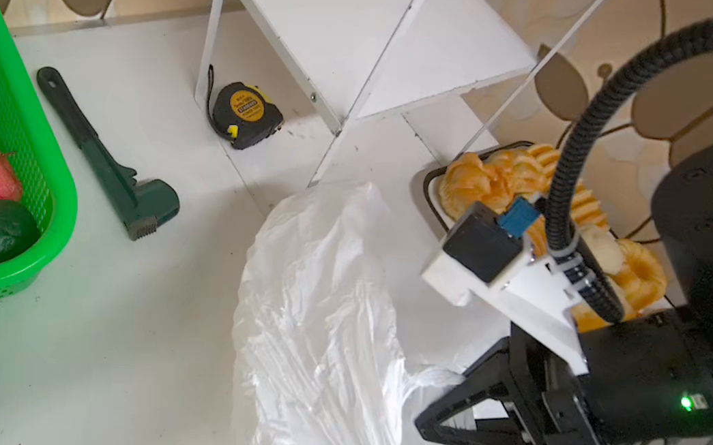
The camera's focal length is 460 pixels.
Tell me how far into the scene the surface at column 623, row 135 sits, measured from the camera.
[a] 156.7 centimeters
[b] 72.7 centimeters

b

Work out how far the surface at column 472, row 48 is from the surface at column 106, row 19.
[a] 91.2 centimeters
[b] 45.4 centimeters

b

Estimate depth: the surface at column 567, row 265.
[a] 46.1 centimeters
[b] 27.0 centimeters

b

depth of the surface at column 92, row 307
[a] 36.2 centimeters
[b] 68.7 centimeters

a

i need the depth for the surface at column 472, row 48
[a] 25.4 centimeters
[b] 52.1 centimeters
[c] 36.4 centimeters
[d] 17.7 centimeters

b

From the viewpoint of this shot, is the surface at column 106, row 19 under 26 centimeters away?
[a] Yes
[b] No

b

What's the camera's distance to the surface at column 123, row 351?
[a] 35.7 centimeters
[b] 68.3 centimeters

a

Quick one: depth of the surface at column 295, row 7?
[a] 43.2 centimeters
[b] 23.6 centimeters

a

